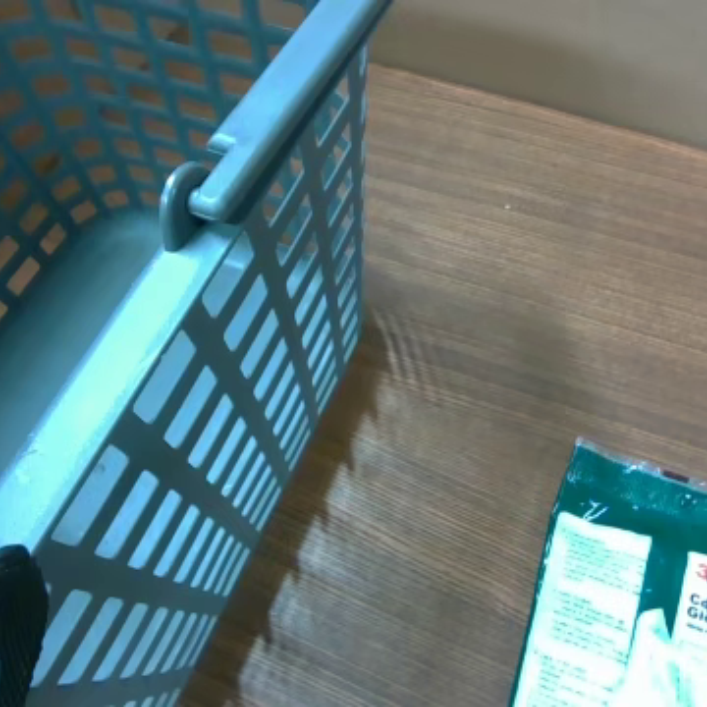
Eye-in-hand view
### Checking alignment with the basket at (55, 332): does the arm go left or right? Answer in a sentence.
Relative to the gripper, the basket at (55, 332) is on the left.

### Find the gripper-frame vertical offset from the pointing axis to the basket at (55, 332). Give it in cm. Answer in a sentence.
The up/down move of the end effector in its own frame that lines it up with the basket at (55, 332) is 10.4 centimetres down.

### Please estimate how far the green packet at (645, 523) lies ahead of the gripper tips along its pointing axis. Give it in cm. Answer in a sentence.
The along-axis distance from the fingertips to the green packet at (645, 523) works out to 21.0 centimetres.

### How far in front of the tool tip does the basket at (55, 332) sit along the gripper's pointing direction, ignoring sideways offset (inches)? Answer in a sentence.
Moving straight along its axis, the tool tip reaches the level of the basket at (55, 332) after 12.8 inches.

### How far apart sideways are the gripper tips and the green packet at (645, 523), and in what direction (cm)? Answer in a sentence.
To line the gripper up with the green packet at (645, 523), it needs to move 15.0 centimetres right.

